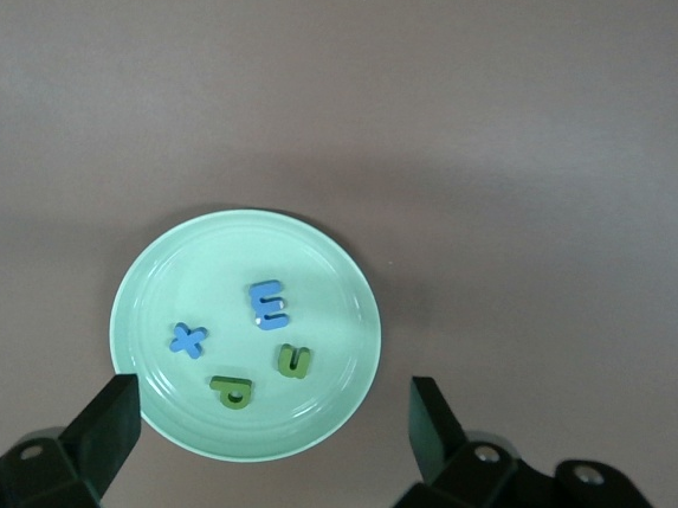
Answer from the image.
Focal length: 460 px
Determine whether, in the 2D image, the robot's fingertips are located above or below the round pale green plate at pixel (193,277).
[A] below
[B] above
A
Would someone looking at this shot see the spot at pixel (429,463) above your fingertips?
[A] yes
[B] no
B
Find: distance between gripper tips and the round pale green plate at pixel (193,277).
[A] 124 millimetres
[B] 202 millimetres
B
